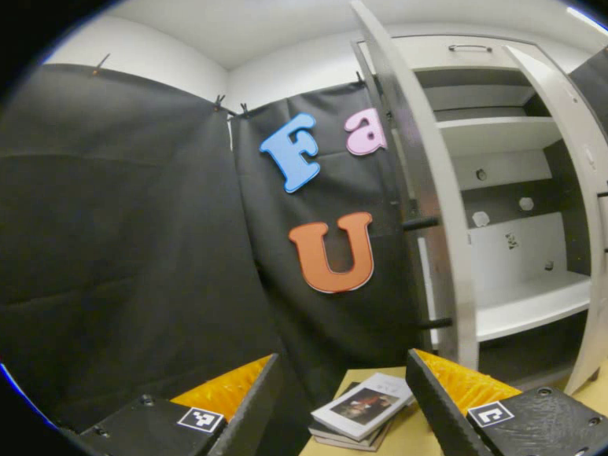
The range from the camera to the spot at x=304, y=362 is 0.920 metres.
The depth of the spot at x=507, y=362 is 0.383 metres.
Of the spot at x=489, y=167 and the spot at x=250, y=262, the shallower in depth is the spot at x=489, y=167.
Looking through the camera, the spot at x=418, y=413 is about 0.434 metres away.
The Euclidean distance from the spot at x=181, y=350 to the spot at x=149, y=338 measures 0.113 metres.
Looking through the camera, the spot at x=149, y=338 is about 0.536 metres away.
